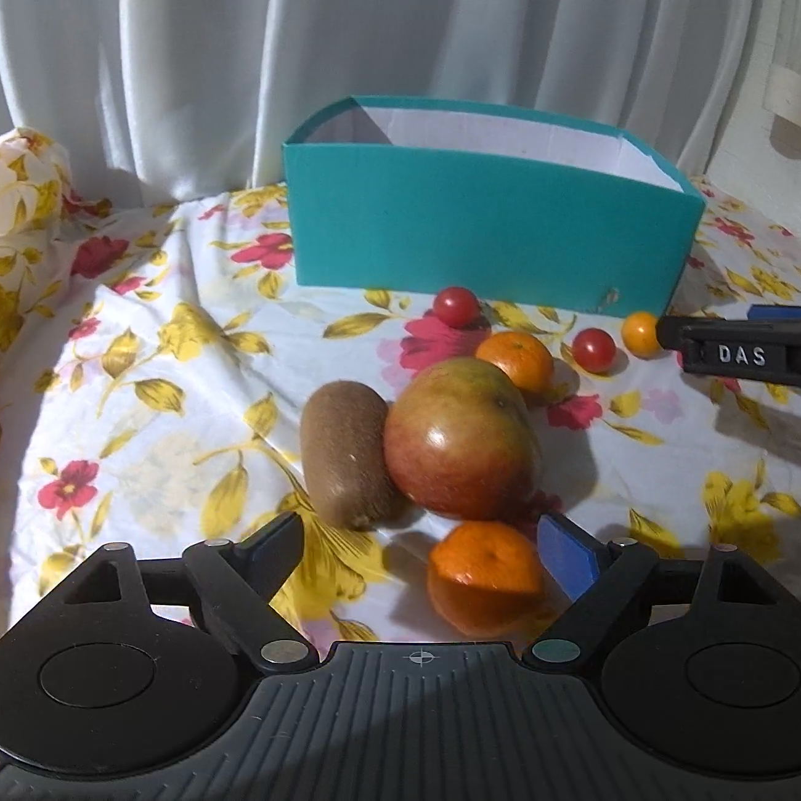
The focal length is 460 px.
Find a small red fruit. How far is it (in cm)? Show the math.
Pixel: (457, 307)
Edge pixels: (441, 291), (472, 323)
Size in the image = √((472 - 441)² + (323 - 291)²) = 45 px
Real size ≈ 2.8 cm
Distance from the camera = focal length × real size / size in the image = 460 × 2.8 / 45 = 28.6 cm
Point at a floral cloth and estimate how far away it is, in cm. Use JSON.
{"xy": [122, 371], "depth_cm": 26.2}
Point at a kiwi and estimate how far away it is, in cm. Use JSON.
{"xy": [351, 490], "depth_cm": 17.8}
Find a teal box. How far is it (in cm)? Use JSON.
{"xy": [410, 193], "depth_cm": 26.8}
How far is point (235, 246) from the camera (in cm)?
37.3
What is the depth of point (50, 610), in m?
0.06
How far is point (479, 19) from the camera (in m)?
0.39
